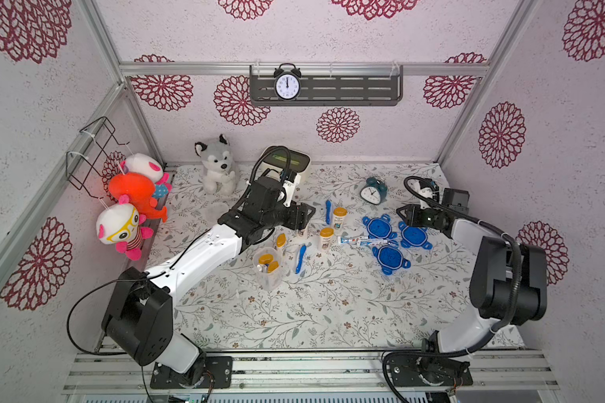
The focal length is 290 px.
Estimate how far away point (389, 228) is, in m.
1.035
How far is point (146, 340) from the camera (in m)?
0.425
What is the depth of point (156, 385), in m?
0.735
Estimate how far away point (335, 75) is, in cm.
94.3
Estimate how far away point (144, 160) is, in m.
0.960
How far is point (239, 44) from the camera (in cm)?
90.7
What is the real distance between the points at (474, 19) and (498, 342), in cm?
91.6
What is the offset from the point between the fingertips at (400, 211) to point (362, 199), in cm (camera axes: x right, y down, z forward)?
-9.5, -3.4, 13.4
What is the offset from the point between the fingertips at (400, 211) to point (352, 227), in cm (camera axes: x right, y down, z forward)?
-14.6, 6.2, 6.8
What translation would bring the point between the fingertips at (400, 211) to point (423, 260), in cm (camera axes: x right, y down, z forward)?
6.9, 15.9, -1.5
